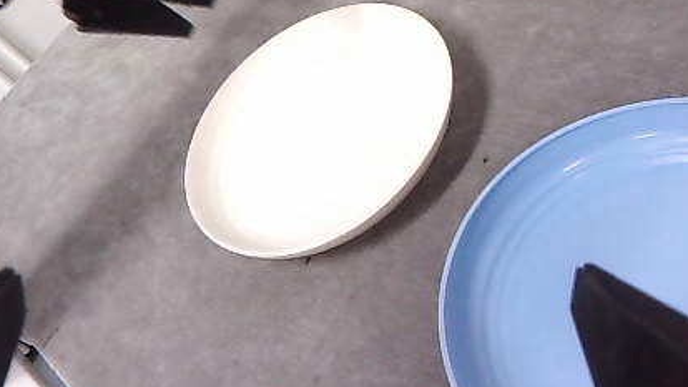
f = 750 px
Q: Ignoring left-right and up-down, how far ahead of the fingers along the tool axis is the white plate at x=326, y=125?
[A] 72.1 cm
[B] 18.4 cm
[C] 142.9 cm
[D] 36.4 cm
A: [D] 36.4 cm
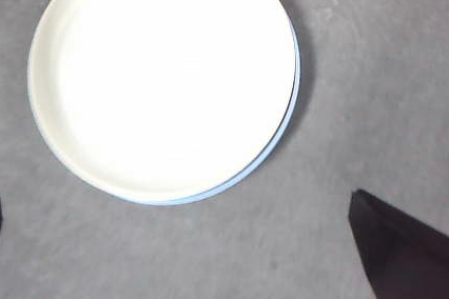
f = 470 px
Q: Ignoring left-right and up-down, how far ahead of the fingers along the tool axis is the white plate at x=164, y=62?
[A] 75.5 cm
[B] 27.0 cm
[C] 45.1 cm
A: [B] 27.0 cm
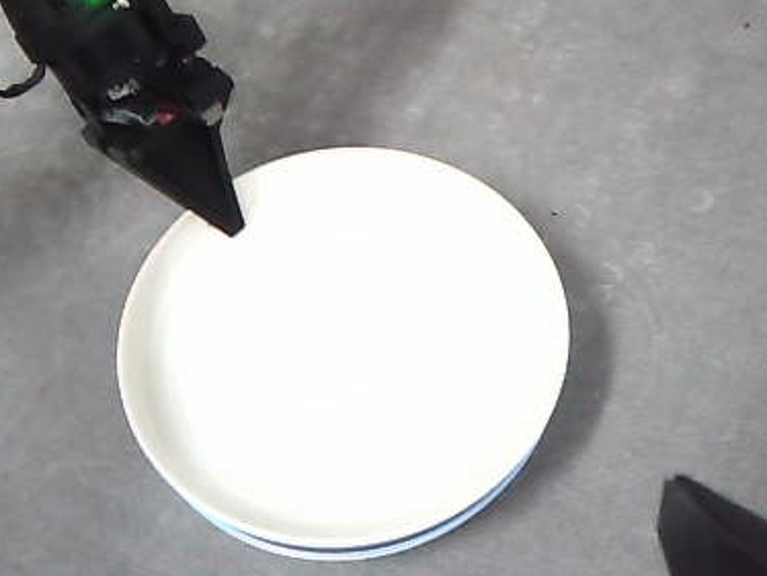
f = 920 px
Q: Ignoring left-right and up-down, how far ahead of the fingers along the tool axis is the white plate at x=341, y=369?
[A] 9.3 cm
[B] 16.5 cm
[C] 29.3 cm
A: [C] 29.3 cm
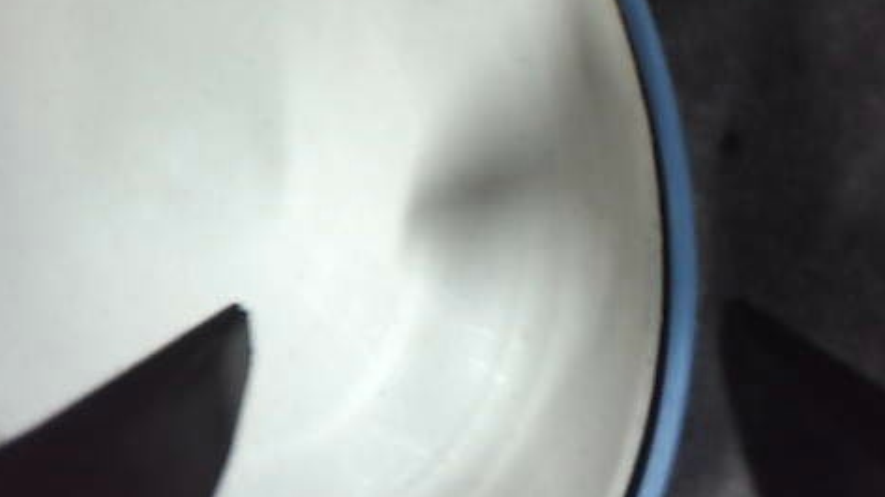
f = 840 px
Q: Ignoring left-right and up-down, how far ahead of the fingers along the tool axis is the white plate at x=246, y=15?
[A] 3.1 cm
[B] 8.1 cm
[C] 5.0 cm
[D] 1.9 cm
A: [C] 5.0 cm
